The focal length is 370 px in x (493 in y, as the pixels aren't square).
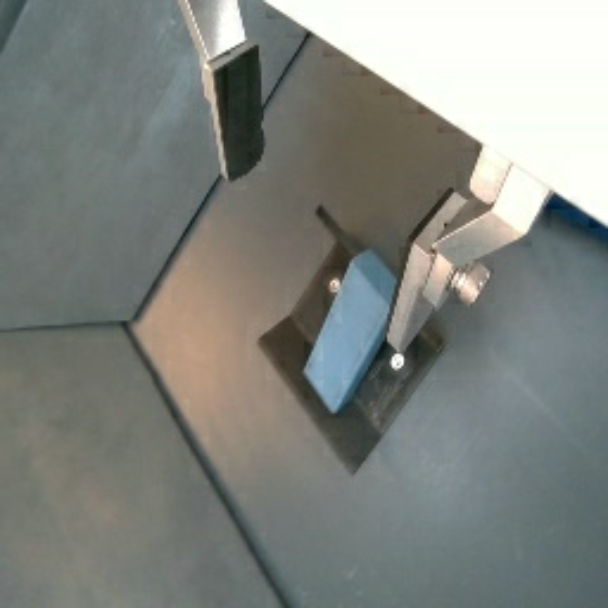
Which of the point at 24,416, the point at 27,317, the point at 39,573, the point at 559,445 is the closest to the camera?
the point at 559,445

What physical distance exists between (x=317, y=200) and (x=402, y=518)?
0.232 m

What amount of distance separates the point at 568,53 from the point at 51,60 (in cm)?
42.1

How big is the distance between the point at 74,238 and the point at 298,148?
248mm

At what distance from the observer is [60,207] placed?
38.1 cm

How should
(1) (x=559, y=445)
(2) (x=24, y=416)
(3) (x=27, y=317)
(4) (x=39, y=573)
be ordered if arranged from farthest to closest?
(3) (x=27, y=317)
(2) (x=24, y=416)
(4) (x=39, y=573)
(1) (x=559, y=445)

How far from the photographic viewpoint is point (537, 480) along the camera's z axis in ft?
0.924

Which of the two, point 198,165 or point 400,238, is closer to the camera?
point 400,238

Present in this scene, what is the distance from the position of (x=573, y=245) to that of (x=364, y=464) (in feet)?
0.705

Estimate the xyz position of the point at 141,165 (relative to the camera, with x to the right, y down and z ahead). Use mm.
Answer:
(-163, -109, 386)

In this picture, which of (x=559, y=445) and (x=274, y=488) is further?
(x=274, y=488)

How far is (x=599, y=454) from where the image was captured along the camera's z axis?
27.0 centimetres

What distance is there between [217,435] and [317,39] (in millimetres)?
328

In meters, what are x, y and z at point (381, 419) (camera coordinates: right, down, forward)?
(0.073, 0.075, 0.321)

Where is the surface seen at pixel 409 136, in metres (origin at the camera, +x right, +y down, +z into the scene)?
(0.104, -0.116, 0.342)

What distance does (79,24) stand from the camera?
0.341 metres

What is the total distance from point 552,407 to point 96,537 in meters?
0.391

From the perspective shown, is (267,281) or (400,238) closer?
(400,238)

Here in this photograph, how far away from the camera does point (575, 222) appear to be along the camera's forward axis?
0.282 meters

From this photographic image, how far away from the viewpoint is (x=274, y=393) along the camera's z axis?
1.199 feet

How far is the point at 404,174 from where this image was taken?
34.0cm

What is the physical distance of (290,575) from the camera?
0.343 metres

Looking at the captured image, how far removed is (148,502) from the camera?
0.350 metres
